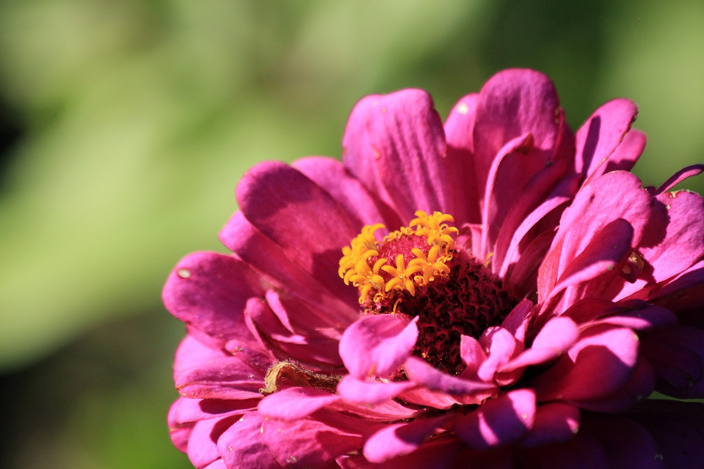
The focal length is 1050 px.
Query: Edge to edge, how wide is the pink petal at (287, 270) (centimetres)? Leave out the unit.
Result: 1
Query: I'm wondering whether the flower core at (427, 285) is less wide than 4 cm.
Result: yes
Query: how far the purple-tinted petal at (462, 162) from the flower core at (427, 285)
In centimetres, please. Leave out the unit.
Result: 2
